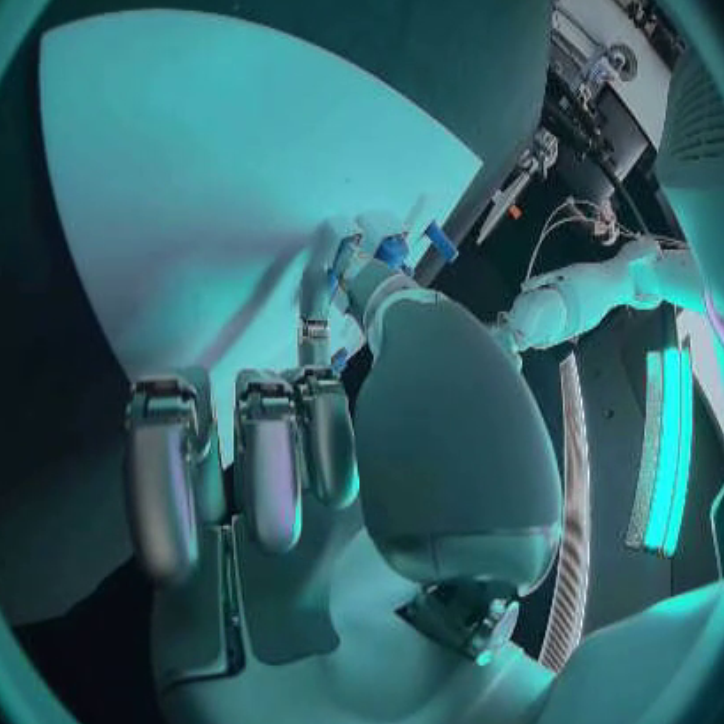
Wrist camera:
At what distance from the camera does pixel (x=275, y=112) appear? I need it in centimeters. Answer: 5.7cm
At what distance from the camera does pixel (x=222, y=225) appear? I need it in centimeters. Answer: 7.4cm
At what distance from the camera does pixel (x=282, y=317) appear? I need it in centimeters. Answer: 16.0cm
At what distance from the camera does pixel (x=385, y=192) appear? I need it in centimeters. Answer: 14.4cm
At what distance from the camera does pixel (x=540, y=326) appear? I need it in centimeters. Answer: 37.1cm
